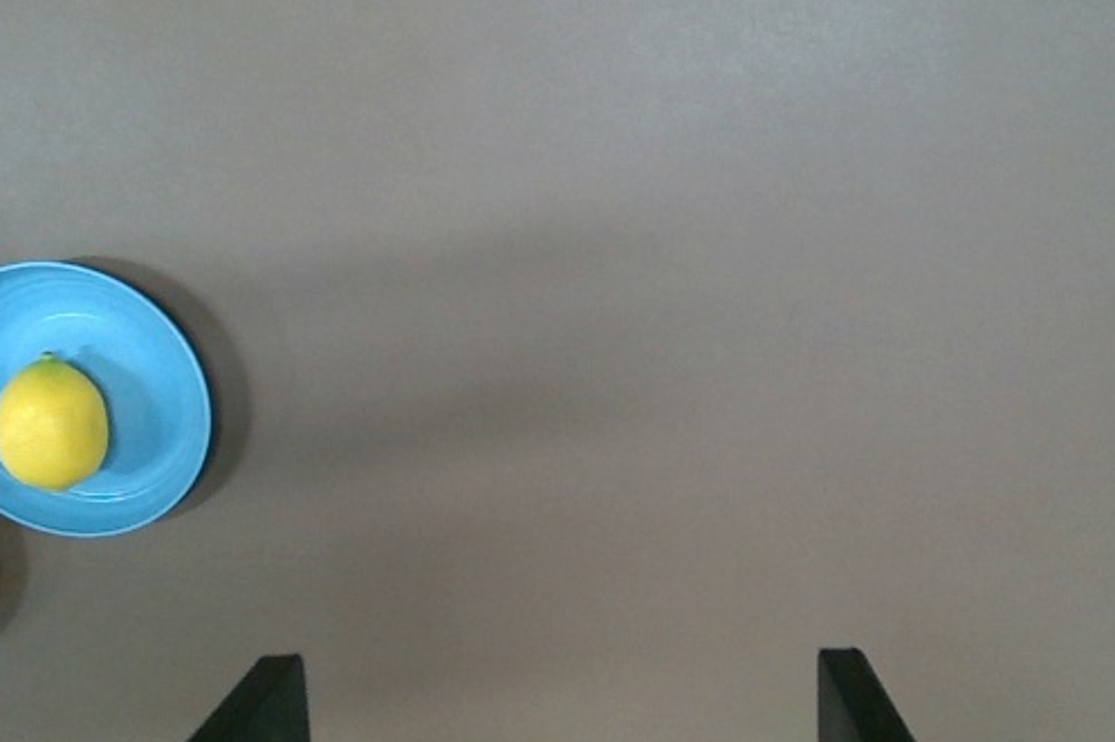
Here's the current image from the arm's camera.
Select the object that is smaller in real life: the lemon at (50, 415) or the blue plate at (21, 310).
The lemon
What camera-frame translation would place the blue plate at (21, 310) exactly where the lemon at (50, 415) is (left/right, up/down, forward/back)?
4.0 cm right, then 6.9 cm down, then 3.1 cm back
